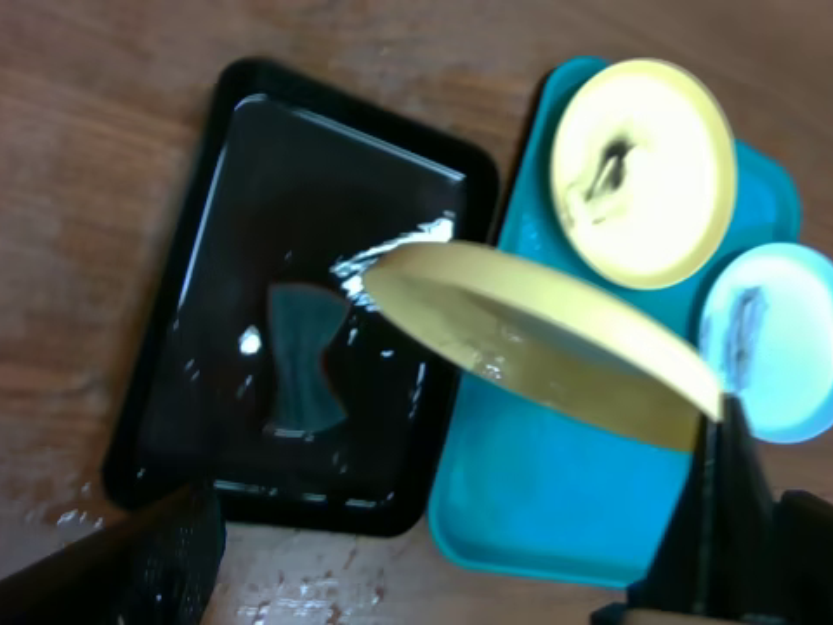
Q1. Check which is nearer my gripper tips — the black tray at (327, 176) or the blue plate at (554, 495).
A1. the black tray

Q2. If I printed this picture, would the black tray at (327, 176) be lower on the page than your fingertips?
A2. no

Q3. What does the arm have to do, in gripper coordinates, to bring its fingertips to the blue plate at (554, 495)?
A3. right 0.048 m, down 0.262 m, forward 0.275 m

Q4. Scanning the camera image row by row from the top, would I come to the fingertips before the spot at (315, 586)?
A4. yes

